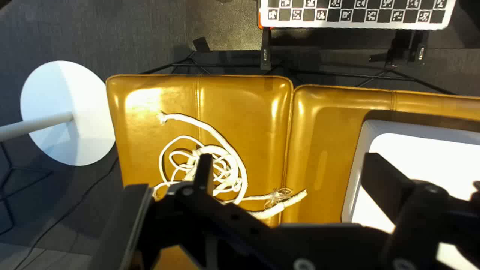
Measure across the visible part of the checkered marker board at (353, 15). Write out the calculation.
Actual size ≈ 30.6 cm
Opposite edges: (260, 15), (450, 15)
Size in the image = 450 - 260 = 190 px
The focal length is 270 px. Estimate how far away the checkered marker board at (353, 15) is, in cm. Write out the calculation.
Distance = focal length × actual size / size in the image = 270 × 30.6 / 190 = 43.5 cm
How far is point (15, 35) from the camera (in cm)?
148.2
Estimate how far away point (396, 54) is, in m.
0.53
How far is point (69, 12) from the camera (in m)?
1.41
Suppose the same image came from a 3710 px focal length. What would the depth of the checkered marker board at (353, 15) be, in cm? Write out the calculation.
Distance = focal length × actual size / size in the image = 3710 × 30.6 / 190 = 597.5 cm
